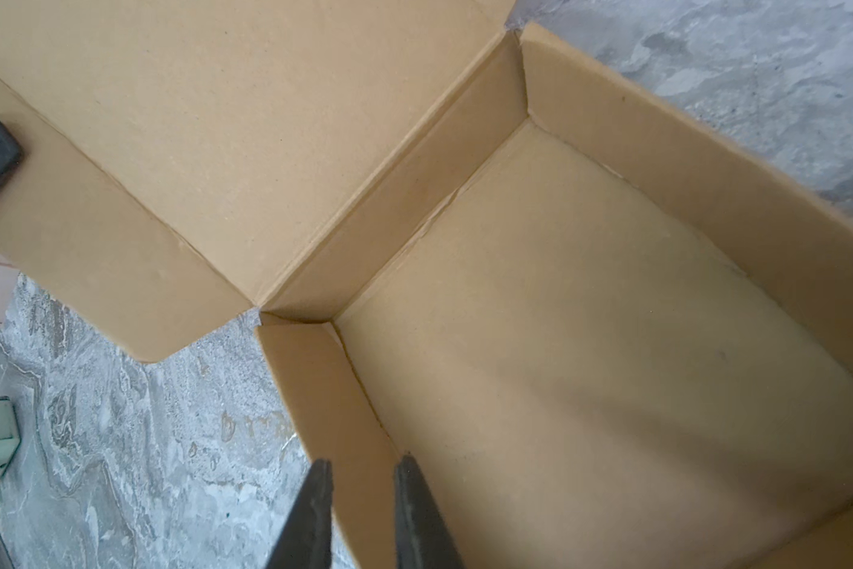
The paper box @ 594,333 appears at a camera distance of 15.4 cm.
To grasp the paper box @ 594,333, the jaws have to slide right.
